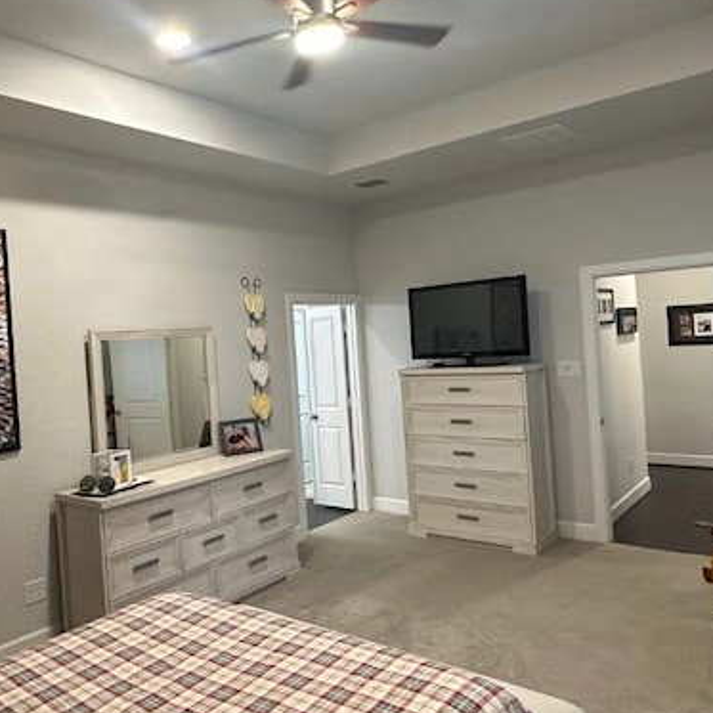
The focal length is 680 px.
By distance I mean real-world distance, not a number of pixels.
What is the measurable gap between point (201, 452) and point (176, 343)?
0.73m

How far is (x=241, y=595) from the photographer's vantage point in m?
4.08

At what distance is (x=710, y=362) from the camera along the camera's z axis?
7366mm

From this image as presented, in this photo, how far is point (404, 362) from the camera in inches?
232

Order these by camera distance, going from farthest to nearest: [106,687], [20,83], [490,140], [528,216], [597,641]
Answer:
1. [528,216]
2. [490,140]
3. [597,641]
4. [20,83]
5. [106,687]

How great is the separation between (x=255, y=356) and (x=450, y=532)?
76.0 inches

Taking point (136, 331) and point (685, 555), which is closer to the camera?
point (136, 331)

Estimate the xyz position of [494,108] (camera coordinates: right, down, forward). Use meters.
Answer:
(0.80, -1.48, 4.17)

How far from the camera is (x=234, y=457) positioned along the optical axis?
4.41m

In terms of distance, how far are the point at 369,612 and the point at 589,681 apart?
3.90 feet

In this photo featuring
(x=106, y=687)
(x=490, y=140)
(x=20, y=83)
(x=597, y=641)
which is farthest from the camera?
(x=490, y=140)

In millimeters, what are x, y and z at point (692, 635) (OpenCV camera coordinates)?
(1589, 1338, 3569)

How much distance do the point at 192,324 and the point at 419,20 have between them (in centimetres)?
228

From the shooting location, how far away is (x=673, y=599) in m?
4.03

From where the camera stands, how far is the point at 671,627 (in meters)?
3.66

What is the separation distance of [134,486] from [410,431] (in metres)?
2.33

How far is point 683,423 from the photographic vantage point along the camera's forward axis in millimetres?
7551

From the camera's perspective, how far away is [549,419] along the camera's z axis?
525 centimetres

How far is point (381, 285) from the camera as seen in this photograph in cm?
594

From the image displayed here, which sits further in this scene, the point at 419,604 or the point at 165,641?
the point at 419,604

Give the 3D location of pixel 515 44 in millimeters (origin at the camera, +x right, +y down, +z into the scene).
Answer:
(790, -1593, 3592)

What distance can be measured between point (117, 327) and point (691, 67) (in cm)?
332

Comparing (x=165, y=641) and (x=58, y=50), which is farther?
(x=58, y=50)
